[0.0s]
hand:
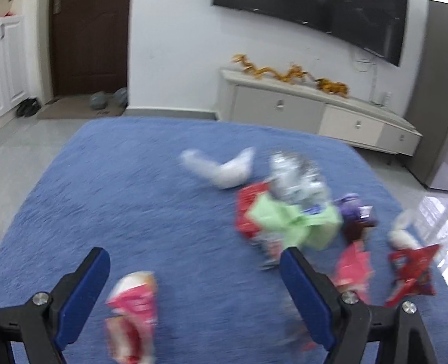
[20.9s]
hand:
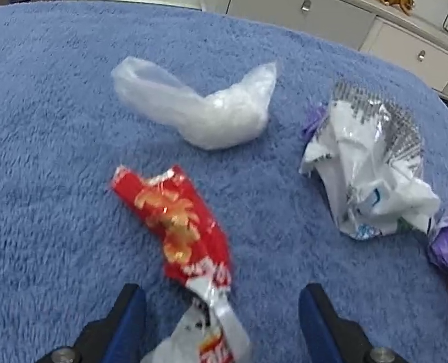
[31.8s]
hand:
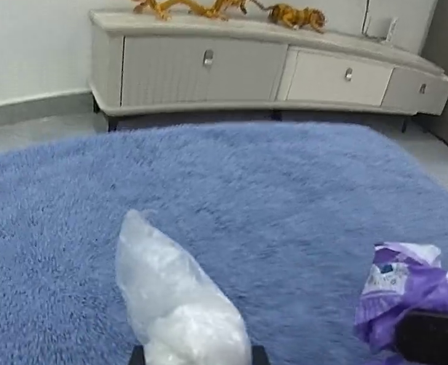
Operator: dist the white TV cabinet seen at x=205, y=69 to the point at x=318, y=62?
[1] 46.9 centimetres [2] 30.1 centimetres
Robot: [1] 46.9 centimetres
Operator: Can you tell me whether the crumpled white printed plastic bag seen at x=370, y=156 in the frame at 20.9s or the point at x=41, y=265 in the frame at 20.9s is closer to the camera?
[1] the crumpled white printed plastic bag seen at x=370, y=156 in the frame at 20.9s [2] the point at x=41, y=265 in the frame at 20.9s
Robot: [2] the point at x=41, y=265 in the frame at 20.9s
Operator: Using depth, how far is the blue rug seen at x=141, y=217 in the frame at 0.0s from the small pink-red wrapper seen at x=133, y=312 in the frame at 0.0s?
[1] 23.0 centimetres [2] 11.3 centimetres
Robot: [2] 11.3 centimetres
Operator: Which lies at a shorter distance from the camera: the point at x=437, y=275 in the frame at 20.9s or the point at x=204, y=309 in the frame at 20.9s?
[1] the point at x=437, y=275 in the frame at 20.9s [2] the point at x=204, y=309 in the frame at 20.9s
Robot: [2] the point at x=204, y=309 in the frame at 20.9s
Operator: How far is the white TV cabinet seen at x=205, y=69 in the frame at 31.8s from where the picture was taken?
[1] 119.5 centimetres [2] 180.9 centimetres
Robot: [1] 119.5 centimetres
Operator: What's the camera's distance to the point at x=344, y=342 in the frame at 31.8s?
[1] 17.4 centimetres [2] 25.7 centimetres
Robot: [1] 17.4 centimetres
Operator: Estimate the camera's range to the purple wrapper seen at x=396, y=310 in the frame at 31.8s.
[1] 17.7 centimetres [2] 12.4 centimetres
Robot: [2] 12.4 centimetres
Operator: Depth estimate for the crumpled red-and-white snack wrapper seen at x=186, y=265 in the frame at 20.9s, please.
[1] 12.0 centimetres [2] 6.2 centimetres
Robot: [1] 12.0 centimetres
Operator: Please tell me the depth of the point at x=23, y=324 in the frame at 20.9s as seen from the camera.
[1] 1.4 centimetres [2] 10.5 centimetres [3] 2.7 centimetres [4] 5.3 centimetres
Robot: [2] 10.5 centimetres
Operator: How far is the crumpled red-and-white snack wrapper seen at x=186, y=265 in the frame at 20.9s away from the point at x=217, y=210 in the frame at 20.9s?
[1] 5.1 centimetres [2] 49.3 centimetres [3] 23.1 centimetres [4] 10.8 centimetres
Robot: [1] 5.1 centimetres
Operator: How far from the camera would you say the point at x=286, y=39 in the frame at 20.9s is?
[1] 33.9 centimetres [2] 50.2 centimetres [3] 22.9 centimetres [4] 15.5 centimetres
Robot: [1] 33.9 centimetres
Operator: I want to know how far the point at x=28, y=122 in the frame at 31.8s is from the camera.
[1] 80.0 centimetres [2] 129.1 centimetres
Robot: [2] 129.1 centimetres
